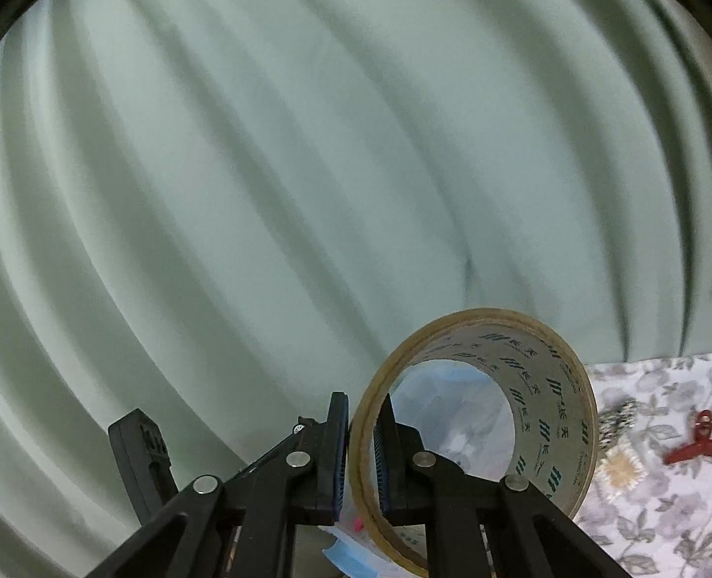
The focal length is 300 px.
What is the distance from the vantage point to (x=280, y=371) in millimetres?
431

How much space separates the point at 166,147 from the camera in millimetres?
337

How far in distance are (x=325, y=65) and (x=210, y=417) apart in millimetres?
527

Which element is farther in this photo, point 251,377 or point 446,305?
point 446,305

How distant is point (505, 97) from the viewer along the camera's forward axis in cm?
29.5

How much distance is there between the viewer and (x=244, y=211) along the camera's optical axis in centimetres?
39.9

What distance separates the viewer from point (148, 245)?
0.328m

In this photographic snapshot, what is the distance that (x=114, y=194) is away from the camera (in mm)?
301

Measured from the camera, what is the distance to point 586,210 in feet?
1.058

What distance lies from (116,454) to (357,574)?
10.53 inches

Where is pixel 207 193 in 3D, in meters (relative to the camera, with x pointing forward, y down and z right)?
(0.372, -0.139, -0.206)

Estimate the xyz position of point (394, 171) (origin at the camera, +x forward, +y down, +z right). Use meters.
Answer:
(0.442, -0.183, 0.060)

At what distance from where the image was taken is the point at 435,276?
50.9cm

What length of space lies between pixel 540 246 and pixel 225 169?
1.507ft

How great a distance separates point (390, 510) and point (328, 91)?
0.489 m

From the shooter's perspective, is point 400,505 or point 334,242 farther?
point 334,242

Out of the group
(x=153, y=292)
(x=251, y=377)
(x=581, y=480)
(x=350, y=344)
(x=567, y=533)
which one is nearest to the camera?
(x=567, y=533)
